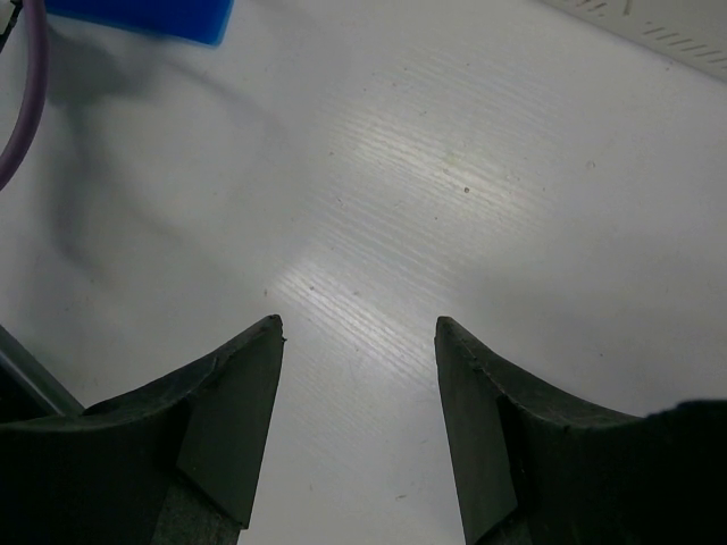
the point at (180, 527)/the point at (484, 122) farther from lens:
The point at (484, 122).
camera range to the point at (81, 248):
350 mm.
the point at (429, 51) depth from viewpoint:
256 mm.
